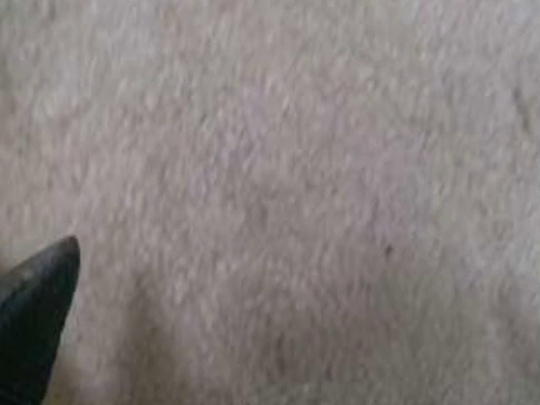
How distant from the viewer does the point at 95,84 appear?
147mm

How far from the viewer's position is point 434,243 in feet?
0.535

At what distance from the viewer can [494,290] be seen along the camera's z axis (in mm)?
166

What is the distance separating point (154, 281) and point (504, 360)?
0.107 m

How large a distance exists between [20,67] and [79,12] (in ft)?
0.062

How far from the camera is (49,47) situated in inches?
5.74

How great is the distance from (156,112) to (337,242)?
0.190 ft

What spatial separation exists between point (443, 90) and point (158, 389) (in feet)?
0.353

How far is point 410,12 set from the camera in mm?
168

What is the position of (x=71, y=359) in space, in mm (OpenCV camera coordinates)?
(-53, 31, 142)

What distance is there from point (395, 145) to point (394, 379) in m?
0.052

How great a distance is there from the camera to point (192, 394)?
0.478 ft

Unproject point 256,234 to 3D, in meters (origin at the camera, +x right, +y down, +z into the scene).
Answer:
(-0.004, 0.007, 0.152)

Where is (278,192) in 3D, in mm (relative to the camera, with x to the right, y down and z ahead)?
(2, -2, 155)

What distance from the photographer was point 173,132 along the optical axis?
150 millimetres

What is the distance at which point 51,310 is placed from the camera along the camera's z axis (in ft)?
0.358

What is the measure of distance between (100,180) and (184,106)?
2.7cm

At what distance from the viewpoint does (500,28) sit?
17.5 cm
